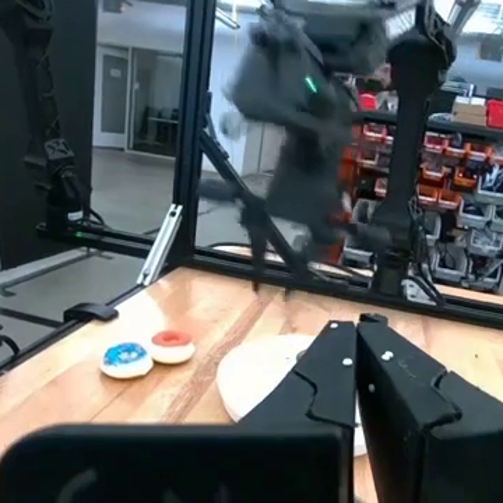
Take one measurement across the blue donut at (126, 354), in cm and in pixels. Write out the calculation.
Actual size ≈ 3.9 cm
Edges: (104, 359), (144, 348)
Size in the image = sqrt((144 - 104)^2 + (359 - 348)^2) = 41 px
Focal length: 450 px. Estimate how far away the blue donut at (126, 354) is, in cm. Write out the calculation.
Distance = focal length * actual size / size in the image = 450 * 3.9 / 41 = 42.8 cm
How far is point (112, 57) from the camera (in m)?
4.40
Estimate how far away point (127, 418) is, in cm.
39.1
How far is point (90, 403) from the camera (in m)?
0.40
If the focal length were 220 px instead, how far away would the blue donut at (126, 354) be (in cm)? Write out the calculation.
Distance = focal length * actual size / size in the image = 220 * 3.9 / 41 = 20.9 cm
